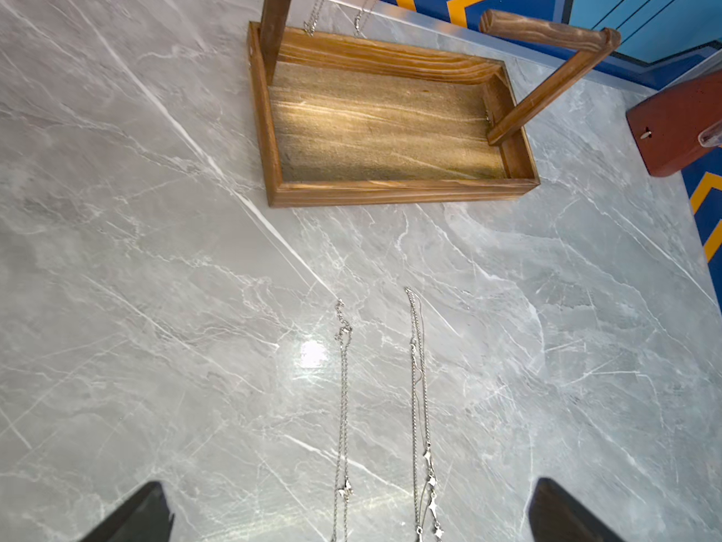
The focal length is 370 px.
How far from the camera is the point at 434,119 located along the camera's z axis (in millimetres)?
440

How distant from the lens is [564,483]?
0.381 metres

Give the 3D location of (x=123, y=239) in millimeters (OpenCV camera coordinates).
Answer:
(-180, -22, 280)

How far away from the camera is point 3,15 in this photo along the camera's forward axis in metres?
0.288

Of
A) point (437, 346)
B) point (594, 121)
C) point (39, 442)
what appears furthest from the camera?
point (594, 121)

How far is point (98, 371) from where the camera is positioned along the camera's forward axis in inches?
9.88

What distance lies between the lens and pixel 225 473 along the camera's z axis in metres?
0.265

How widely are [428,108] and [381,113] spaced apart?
0.066 metres

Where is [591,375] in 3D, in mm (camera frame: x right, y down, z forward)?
(266, 114, 434)

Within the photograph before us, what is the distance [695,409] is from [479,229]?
14.84 inches

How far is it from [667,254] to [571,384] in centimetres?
28.7

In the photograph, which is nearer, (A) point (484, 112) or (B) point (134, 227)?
(B) point (134, 227)

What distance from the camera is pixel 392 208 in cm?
38.7

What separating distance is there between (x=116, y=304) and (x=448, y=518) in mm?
318

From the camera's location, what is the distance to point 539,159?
1.638ft

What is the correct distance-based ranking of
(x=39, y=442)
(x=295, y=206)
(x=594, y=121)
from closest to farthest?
(x=39, y=442) < (x=295, y=206) < (x=594, y=121)

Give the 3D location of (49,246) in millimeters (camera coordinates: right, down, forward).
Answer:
(-221, -16, 260)

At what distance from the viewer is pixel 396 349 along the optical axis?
34.5cm

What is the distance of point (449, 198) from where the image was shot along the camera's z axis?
0.405m

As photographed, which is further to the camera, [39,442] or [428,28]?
[428,28]

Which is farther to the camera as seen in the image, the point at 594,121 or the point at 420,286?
the point at 594,121

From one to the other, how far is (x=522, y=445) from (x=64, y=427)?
15.25 inches

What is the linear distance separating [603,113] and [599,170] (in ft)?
0.334
